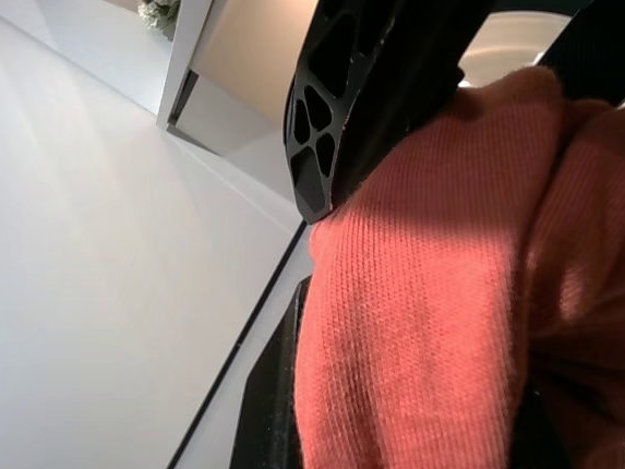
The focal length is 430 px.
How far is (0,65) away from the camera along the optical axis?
55.76 inches

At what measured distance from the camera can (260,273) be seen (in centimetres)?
184.8

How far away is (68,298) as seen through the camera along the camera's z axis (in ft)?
5.039

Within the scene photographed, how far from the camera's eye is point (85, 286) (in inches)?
61.29

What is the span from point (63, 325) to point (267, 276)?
2.571 feet

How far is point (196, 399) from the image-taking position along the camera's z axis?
68.73 inches

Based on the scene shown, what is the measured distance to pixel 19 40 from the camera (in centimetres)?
142.8

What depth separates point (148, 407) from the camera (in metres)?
1.669

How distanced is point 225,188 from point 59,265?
660 millimetres

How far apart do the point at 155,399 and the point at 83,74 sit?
1238mm

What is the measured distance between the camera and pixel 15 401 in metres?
1.488

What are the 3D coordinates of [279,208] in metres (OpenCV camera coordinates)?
(-0.142, -0.109, 1.861)

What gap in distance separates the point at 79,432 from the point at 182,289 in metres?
0.633

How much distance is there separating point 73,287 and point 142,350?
0.345 meters

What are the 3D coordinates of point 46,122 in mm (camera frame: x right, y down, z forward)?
(-914, -384, 1477)

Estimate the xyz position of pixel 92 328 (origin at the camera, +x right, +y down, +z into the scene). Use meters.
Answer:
(-0.809, 0.348, 1.572)

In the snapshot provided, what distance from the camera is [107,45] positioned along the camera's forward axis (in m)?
1.519

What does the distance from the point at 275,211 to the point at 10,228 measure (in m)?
0.955
